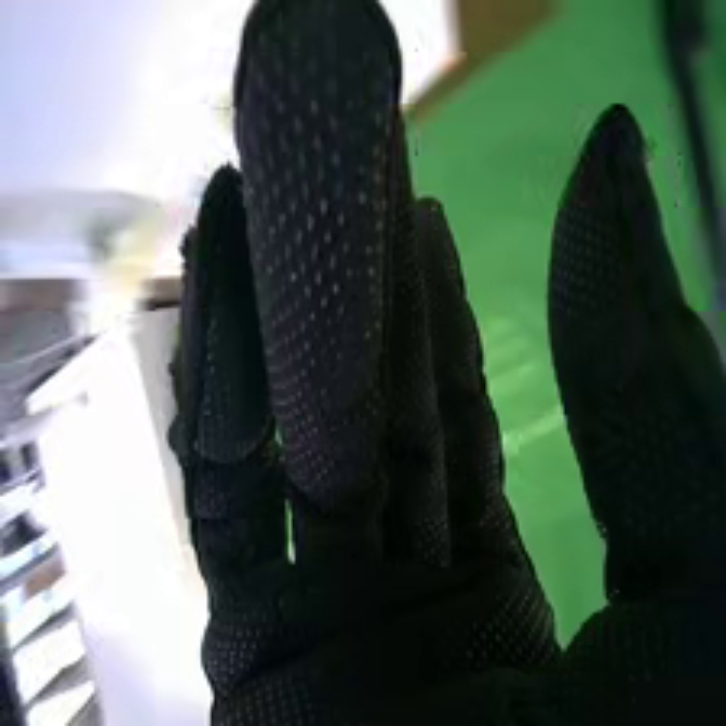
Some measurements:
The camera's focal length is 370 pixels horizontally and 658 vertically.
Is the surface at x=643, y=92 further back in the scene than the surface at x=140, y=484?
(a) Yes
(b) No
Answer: b
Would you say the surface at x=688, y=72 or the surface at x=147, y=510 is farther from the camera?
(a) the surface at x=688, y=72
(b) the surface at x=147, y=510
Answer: b
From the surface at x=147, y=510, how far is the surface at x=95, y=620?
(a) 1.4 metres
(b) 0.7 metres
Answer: b
